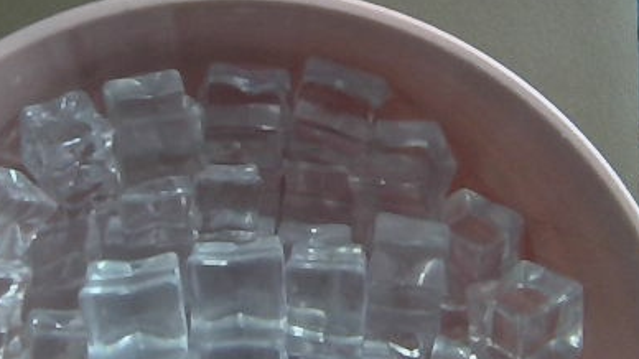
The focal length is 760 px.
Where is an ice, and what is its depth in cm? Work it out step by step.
Position in the image: (130, 297)
Edges: (84, 319), (183, 307)
Apparent span = sqrt((183 - 84)^2 + (319 - 307)^2) = 100 px
Physical span ≈ 2.7 cm
Depth = focal length * physical span / apparent span = 760 * 2.7 / 100 = 20.5 cm
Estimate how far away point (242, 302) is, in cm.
20.1
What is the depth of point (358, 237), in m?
0.207
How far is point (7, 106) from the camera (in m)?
0.180
